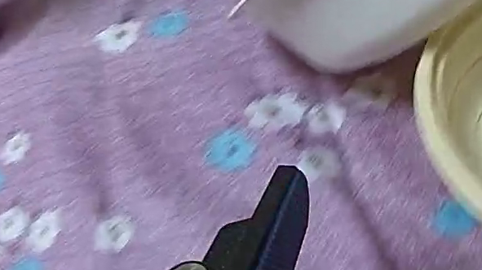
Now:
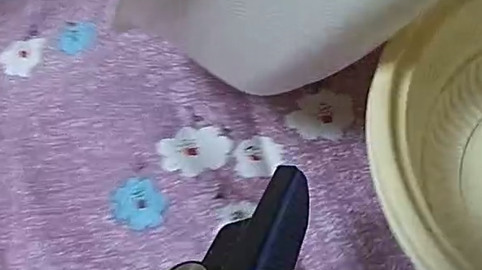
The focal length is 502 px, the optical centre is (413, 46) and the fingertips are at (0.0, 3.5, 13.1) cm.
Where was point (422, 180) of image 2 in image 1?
[452, 134]
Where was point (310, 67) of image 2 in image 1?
[371, 54]
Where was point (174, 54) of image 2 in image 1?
[257, 40]
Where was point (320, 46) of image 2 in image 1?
[380, 41]
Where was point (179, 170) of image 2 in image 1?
[265, 126]
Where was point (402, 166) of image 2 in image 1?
[439, 123]
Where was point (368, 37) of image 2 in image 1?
[414, 36]
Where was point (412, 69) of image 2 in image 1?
[445, 57]
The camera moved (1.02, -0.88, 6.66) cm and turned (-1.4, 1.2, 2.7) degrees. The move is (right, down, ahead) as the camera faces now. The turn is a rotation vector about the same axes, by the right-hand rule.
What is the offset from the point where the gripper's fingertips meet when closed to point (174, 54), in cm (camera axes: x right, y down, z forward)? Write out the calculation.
Match in image 1: (257, 40)
Lens distortion: too large to triangulate
Estimated depth: about 19.5 cm
Right of the camera: about -10.1 cm
Down from the camera: about 0.3 cm
Offset = (right, down, depth) - fingertips = (-10.1, 0.3, 19.5) - (0.0, 3.5, 13.1) = (-10.1, -3.2, 6.4) cm
Between the fingers? no
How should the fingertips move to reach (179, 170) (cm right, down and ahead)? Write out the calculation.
Match in image 1: (265, 126)
Lens distortion: too large to triangulate
Estimated depth: about 16.2 cm
Right of the camera: about -8.3 cm
Down from the camera: about 4.5 cm
Offset = (right, down, depth) - fingertips = (-8.3, 4.5, 16.2) - (0.0, 3.5, 13.1) = (-8.3, 1.0, 3.1) cm
Between the fingers? no
